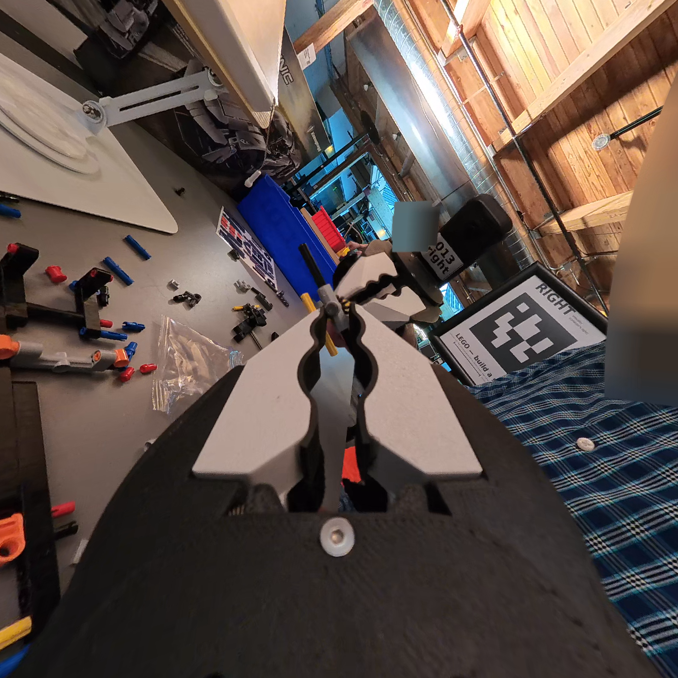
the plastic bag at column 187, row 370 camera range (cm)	23
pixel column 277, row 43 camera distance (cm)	31
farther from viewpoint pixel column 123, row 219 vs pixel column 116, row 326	pixel column 123, row 219
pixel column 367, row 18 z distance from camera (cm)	377
